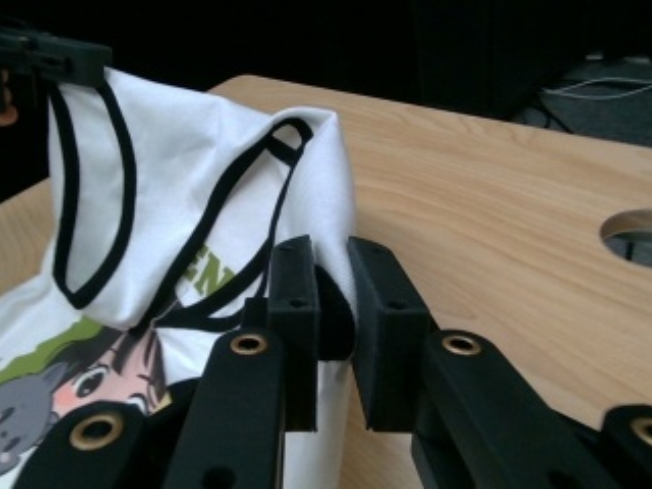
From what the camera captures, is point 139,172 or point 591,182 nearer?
point 139,172

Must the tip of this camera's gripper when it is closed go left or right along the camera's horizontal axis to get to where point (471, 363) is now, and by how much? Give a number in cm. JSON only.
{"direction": "right", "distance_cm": 2.3}

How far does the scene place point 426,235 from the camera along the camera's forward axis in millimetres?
297

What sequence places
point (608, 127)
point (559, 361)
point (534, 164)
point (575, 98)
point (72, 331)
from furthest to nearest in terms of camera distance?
point (575, 98)
point (608, 127)
point (534, 164)
point (72, 331)
point (559, 361)

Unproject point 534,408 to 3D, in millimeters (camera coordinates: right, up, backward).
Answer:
(26, -21, -59)

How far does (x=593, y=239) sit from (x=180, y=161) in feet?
0.787

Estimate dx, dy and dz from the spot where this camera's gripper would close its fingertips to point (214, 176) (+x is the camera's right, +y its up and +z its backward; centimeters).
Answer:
(-6.0, 4.4, -12.8)

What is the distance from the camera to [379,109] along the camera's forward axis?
45.5 centimetres

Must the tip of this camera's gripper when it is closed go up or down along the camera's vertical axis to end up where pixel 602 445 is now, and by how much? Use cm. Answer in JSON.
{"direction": "down", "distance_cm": 1.9}

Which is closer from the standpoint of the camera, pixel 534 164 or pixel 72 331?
pixel 72 331

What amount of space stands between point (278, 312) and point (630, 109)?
1925 mm

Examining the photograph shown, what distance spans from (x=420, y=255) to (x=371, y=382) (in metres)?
0.212

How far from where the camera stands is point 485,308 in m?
0.243

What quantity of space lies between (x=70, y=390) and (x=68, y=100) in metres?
0.179

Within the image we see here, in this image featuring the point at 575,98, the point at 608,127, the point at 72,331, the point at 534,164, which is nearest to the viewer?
the point at 72,331

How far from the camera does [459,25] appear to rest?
1335 millimetres

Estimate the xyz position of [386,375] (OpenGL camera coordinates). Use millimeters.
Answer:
(10, -23, -78)

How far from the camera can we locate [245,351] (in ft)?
0.222

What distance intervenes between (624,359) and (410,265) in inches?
4.48

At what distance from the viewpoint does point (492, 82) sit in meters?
1.481

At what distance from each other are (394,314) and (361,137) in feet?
1.182

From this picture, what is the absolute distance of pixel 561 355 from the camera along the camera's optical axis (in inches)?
8.48

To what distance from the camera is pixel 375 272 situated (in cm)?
8.9

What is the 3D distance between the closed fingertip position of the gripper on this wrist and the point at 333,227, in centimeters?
1.2

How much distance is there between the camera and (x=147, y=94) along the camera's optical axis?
0.245 m

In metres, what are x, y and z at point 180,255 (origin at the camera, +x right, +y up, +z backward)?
(-0.085, -0.006, -0.252)

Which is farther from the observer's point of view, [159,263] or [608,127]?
[608,127]
